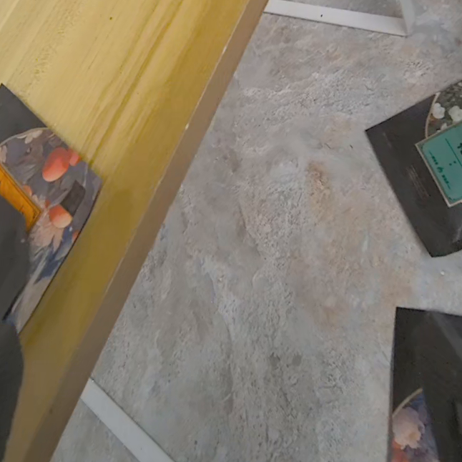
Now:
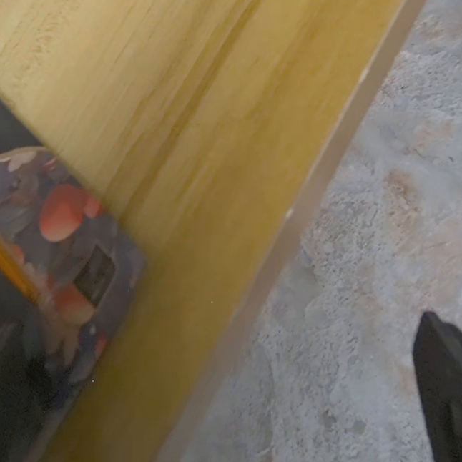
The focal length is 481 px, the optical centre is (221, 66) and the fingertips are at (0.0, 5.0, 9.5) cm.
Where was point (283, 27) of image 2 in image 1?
[183, 33]
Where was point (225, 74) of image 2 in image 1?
[152, 64]
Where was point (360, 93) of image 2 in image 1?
[223, 59]
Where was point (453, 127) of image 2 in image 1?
[351, 123]
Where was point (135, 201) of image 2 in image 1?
[99, 149]
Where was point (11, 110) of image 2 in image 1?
[27, 106]
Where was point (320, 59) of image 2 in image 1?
[203, 46]
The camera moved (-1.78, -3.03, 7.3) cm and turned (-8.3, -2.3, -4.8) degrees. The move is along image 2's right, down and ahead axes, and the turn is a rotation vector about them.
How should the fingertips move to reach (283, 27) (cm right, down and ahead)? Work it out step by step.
In image 1: (183, 33)
Lens distortion: small
Without the rotation = (183, 33) rotated by (8.3, 2.3, 4.8) degrees = (208, -40)
Disparity in x = 208 − 283 = -75 px
Pixels from centre = 208 − 221 = -13 px
Depth = (focal length × move right − pixels from centre × move ahead) / disparity = (481 × (-1.78) − (-13) × 7.3) / (-75) = (-856.18 − (-94.9)) / (-75) = -761.28 / (-75) = 10.2 cm
Right of the camera = (x − centre x) × depth / focal length = (283 − 221) × 10.2 / 481 = 1.3 cm
Down from the camera = (y − centre y) × depth / focal length = (27 − 66) × 10.2 / 481 = -0.8 cm
Offset = (right, down, depth) − fingertips = (1.3, -0.8, 10.2) − (0.0, 5.0, 9.5) = (1.3, -5.8, 0.7) cm
If I closed now, would that point be between the fingertips? no
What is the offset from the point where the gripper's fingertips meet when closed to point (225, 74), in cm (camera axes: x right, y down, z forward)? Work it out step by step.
In image 1: (152, 64)
Lens distortion: small
Without the rotation = (152, 64) rotated by (8.3, 2.3, 4.8) degrees = (174, -11)
Disparity in y = -11 − 74 = -85 px
Pixels from centre = -11 − 66 = -77 px
Depth = (focal length × move down − pixels from centre × move ahead) / disparity = (481 × (-3.03) − (-77) × 7.3) / (-85) = (-1457.43 − (-562.1)) / (-85) = -895.33 / (-85) = 10.5 cm
Right of the camera = (x − centre x) × depth / focal length = (225 − 221) × 10.5 / 481 = 0.1 cm
Down from the camera = (y − centre y) × depth / focal length = (74 − 66) × 10.5 / 481 = 0.2 cm
Offset = (right, down, depth) − fingertips = (0.1, 0.2, 10.5) − (0.0, 5.0, 9.5) = (0.1, -4.8, 1.0) cm
If I closed now, would that point be between the fingertips? no
